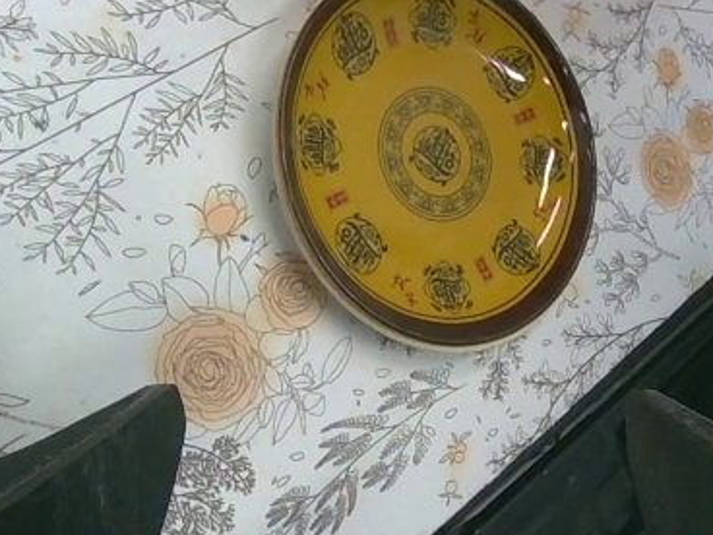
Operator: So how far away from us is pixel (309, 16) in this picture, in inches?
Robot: Around 10.8 in.
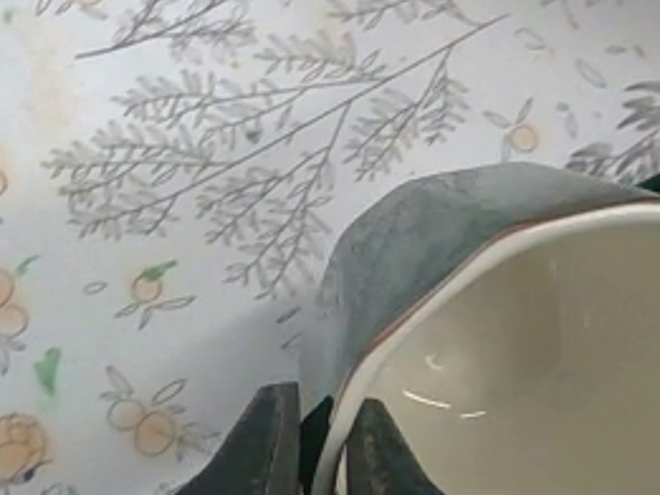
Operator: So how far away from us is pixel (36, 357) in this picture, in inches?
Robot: Around 10.8 in.
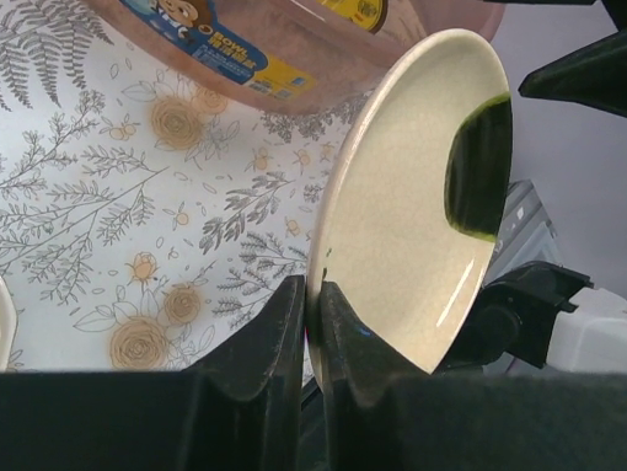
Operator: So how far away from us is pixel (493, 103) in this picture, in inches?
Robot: Around 8.2 in.
